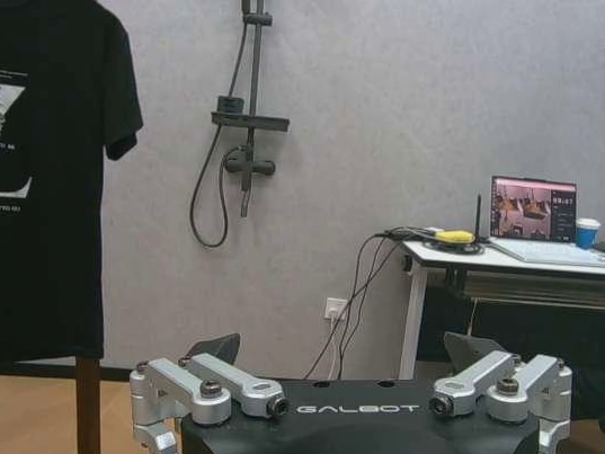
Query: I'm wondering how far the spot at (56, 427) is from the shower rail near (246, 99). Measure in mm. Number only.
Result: 1352
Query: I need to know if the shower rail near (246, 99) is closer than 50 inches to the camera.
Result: Nope
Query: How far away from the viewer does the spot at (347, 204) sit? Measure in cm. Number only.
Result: 177.2
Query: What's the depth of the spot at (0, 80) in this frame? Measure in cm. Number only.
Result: 75.0
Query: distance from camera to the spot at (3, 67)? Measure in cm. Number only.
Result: 74.9
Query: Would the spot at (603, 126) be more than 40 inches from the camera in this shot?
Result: Yep
